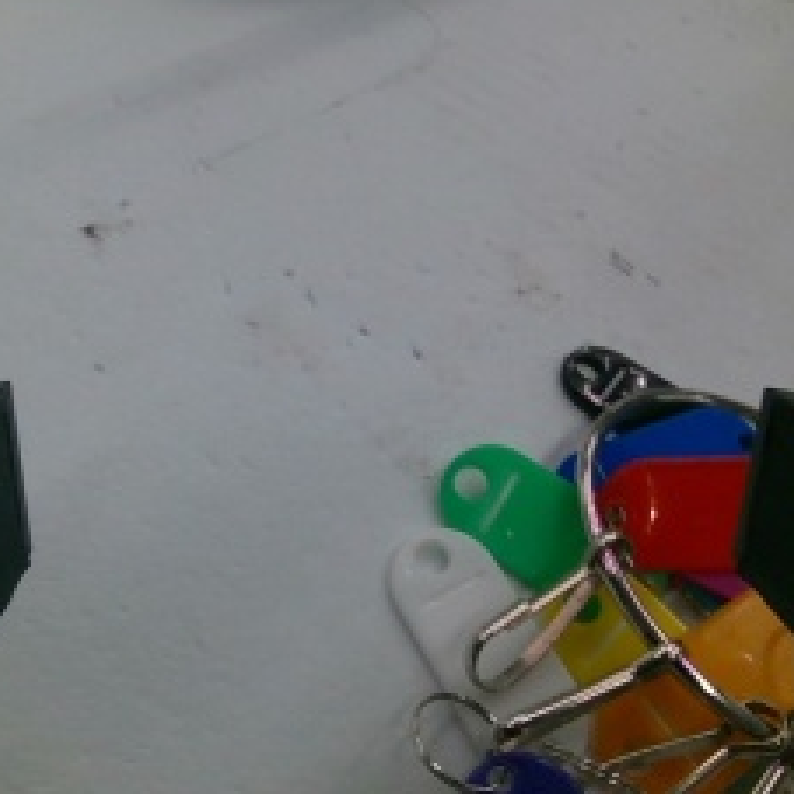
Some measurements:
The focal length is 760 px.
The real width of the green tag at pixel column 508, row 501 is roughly 2.1 cm.
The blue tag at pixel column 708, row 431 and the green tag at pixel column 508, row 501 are 5.0 cm apart.
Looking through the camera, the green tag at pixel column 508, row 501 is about 15.7 cm away.
